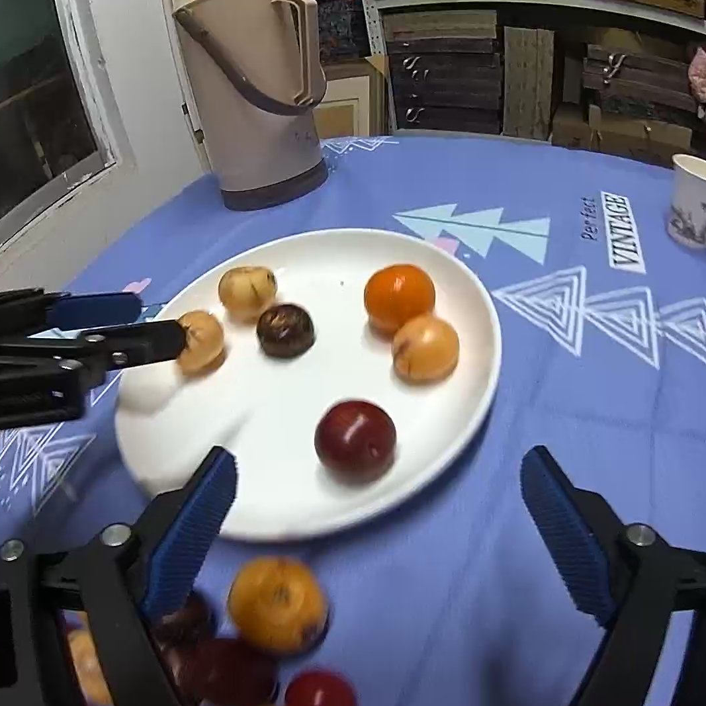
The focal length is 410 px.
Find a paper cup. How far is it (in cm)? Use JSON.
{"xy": [701, 185], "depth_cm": 27.4}
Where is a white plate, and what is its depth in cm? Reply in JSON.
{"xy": [260, 406], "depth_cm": 25.3}
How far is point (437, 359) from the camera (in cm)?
23.2
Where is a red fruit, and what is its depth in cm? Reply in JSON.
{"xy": [356, 433], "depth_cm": 19.1}
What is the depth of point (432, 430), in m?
0.215
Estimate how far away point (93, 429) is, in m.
0.262
